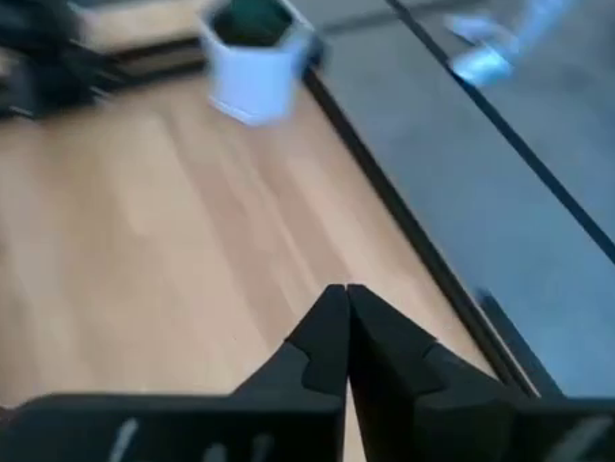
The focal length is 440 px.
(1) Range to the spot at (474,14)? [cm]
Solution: 240 centimetres
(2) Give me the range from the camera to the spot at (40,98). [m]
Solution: 0.60 metres
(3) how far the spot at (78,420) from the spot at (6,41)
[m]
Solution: 0.66 metres
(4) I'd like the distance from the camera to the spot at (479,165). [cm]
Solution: 185 centimetres
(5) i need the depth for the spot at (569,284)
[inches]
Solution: 64 inches
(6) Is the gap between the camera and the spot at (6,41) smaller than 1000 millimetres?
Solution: yes
